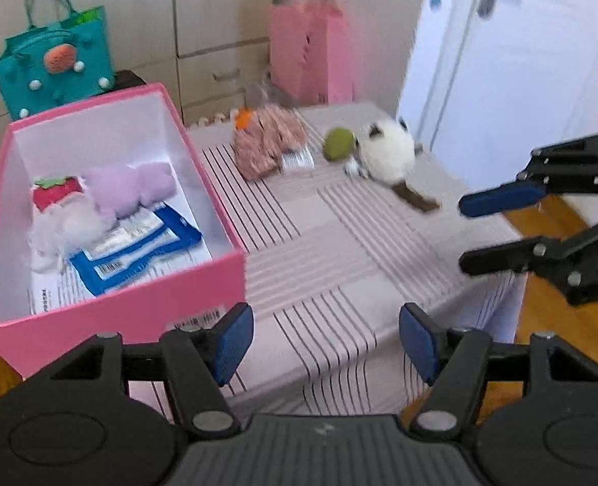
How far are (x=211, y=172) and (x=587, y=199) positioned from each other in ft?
5.18

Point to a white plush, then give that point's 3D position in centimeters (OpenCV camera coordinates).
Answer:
(388, 150), at (11.1, -11.4, 45.6)

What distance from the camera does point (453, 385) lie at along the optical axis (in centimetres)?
7.2

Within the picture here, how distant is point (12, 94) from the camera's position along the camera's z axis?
2.212 feet

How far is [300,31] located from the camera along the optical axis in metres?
0.93

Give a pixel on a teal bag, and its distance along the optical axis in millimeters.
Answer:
(55,68), 691 millimeters

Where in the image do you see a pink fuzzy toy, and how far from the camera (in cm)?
(268, 141), 46.2 cm

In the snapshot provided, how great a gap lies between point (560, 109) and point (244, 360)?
140.8cm

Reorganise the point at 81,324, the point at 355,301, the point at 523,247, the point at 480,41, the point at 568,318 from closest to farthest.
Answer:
the point at 523,247
the point at 81,324
the point at 355,301
the point at 480,41
the point at 568,318

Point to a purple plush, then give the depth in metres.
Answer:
(128,186), 0.405 metres

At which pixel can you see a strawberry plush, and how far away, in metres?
(55, 194), 0.371 metres

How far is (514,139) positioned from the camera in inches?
43.80

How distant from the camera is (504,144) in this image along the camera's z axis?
1105mm

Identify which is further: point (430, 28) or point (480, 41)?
point (480, 41)

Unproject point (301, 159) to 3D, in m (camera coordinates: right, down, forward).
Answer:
(0.003, -0.106, 0.479)

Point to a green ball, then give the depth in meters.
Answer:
[340, 143], 0.503 meters

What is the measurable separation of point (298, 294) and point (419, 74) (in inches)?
25.47

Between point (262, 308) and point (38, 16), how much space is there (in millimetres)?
1012

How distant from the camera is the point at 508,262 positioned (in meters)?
0.18

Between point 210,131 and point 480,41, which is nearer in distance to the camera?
point 210,131

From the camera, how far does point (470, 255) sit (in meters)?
0.19

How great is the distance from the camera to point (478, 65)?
811 mm

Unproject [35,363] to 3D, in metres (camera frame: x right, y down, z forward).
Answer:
(-0.199, 0.093, 0.227)
